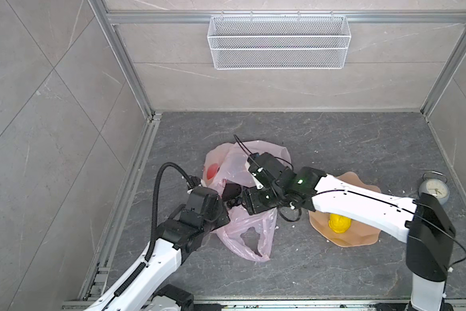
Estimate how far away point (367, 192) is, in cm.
53.4
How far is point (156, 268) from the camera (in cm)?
51.2
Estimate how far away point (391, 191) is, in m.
0.993
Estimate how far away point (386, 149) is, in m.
1.107
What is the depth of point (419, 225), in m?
0.458
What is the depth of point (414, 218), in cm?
47.2
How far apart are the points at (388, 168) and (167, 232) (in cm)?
79.2
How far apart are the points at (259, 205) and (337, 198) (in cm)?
24.0
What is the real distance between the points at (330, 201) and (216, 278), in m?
0.472
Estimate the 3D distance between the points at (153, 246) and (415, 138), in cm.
100.9
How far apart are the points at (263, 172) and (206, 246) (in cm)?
40.2
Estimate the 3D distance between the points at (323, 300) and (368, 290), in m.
0.131
